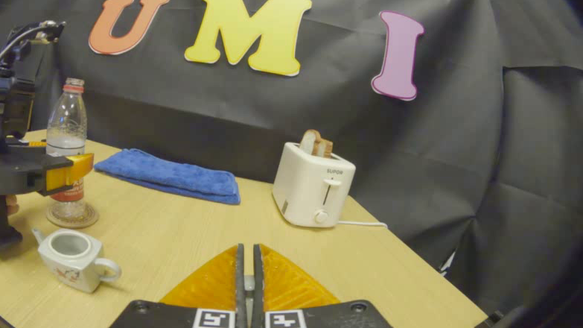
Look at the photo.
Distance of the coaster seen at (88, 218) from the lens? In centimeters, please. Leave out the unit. 26.6
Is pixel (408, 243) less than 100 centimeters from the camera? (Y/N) Y.
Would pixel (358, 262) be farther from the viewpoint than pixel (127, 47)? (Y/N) N.
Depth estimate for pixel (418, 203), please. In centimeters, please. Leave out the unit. 65.9
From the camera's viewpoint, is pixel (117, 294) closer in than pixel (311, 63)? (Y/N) Y.
